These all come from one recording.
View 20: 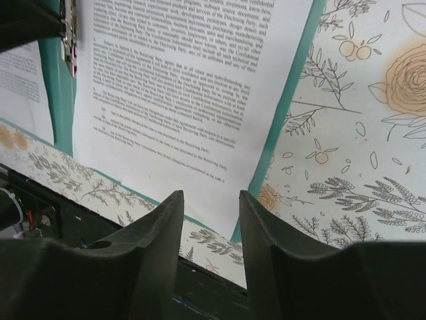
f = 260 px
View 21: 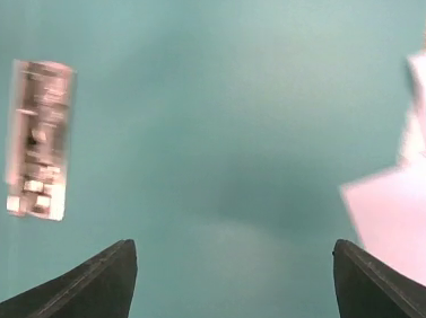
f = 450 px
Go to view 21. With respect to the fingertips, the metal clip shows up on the left side of the frame.
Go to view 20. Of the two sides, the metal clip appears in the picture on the left.
